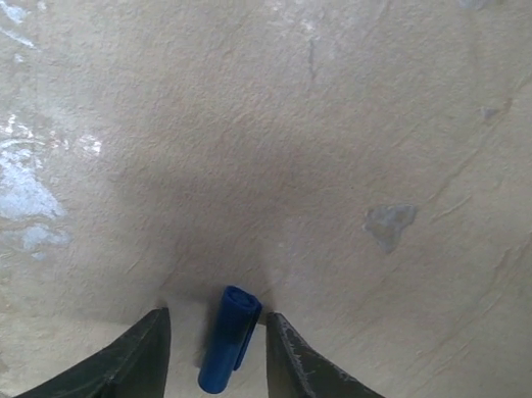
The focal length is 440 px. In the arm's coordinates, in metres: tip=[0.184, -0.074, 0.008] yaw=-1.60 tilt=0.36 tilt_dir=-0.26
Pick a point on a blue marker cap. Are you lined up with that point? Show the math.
Blue marker cap: pixel (240, 308)
Where the gripper would land: (216, 320)
Error right in the picture ≈ 0.008 m
Error up in the picture ≈ 0.007 m
Picture right, in the arm's axes = (cos(yaw), sin(yaw)) = (cos(-1.60), sin(-1.60)) = (-0.029, -1.000)
Picture up, in the arm's axes = (-sin(yaw), cos(yaw)) = (1.000, -0.029)
Move = error right · picture right + error up · picture up = 0.008 · (-0.029, -1.000) + 0.007 · (1.000, -0.029) = (0.007, -0.008) m
Target = tip + move = (0.184, -0.074) + (0.007, -0.008) = (0.191, -0.082) m
Length of the move = √(0.007² + (-0.008)²) = 0.011 m
Lined up (within 0.02 m)? 0.011 < 0.02, so yes
